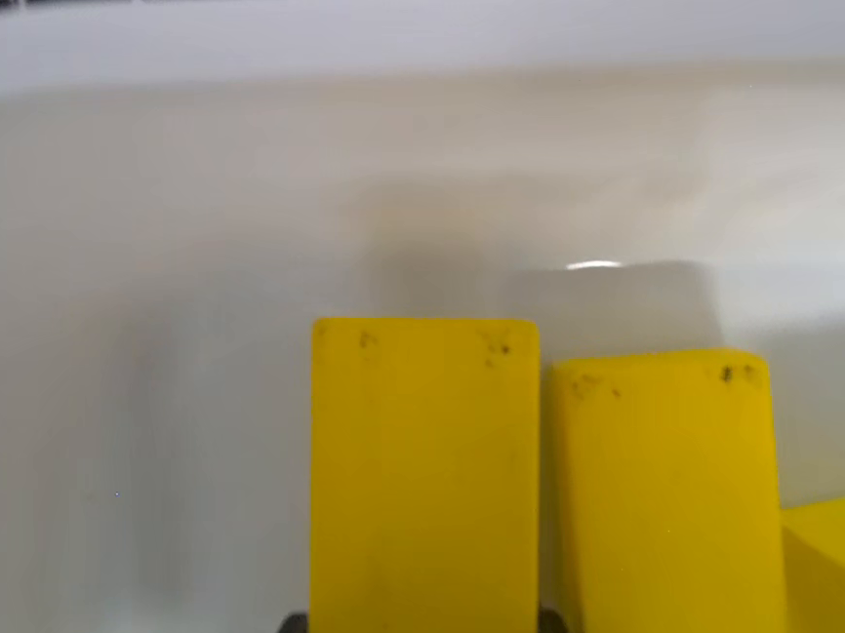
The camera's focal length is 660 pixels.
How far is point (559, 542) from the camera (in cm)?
9.6
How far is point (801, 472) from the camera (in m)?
0.10
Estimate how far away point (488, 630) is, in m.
0.08
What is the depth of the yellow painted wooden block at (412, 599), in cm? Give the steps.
Actual span ≈ 2.8 cm
Endpoints: (310, 598), (537, 601)
Apparent span = √((537 - 310)² + (601 - 598)²) = 227 px
Depth = focal length × actual span / apparent span = 660 × 2.8 / 227 = 8.1 cm
